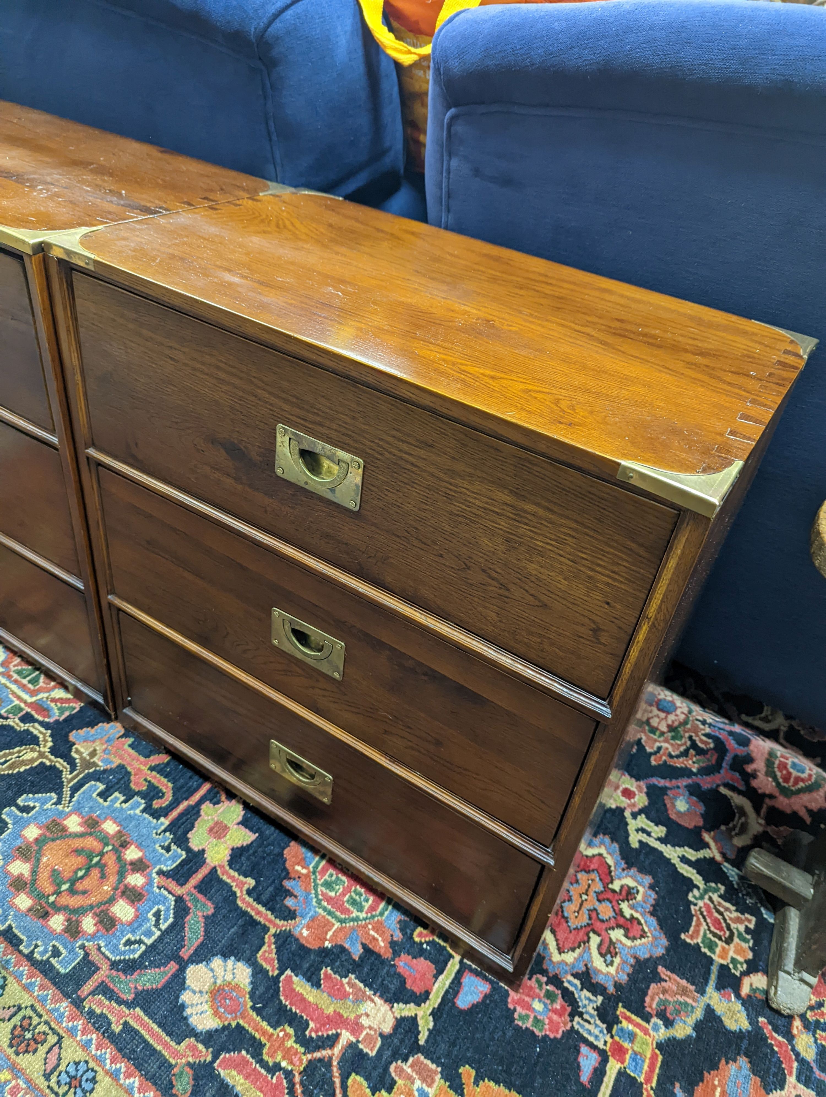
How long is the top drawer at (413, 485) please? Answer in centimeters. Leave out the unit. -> 56.1
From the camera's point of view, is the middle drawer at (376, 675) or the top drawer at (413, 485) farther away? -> middle drawer
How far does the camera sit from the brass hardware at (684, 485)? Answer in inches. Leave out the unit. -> 25.5
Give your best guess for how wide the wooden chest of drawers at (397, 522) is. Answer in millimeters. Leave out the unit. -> 708
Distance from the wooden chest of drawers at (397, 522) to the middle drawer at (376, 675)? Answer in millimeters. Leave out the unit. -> 190
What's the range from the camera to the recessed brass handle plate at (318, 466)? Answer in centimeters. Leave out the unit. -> 84.9
